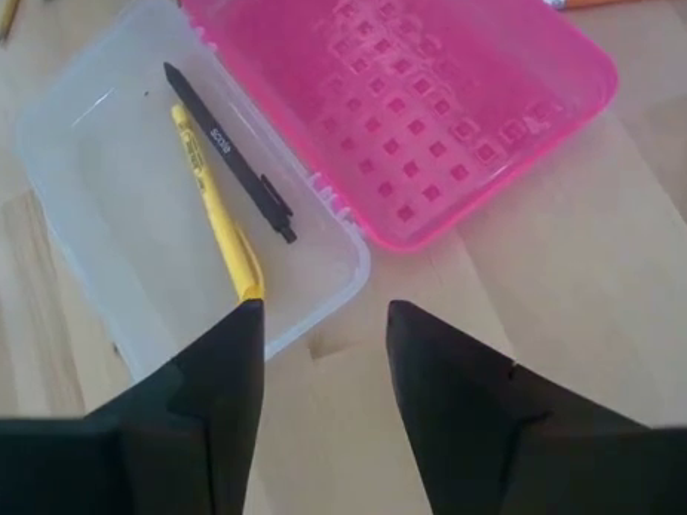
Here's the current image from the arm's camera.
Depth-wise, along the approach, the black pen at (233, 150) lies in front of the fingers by 18.1 centimeters.
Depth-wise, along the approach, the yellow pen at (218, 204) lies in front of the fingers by 16.4 centimeters.
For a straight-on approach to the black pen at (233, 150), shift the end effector 4.0 centimeters to the left and 1.0 centimeters up.
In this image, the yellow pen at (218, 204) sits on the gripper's left.
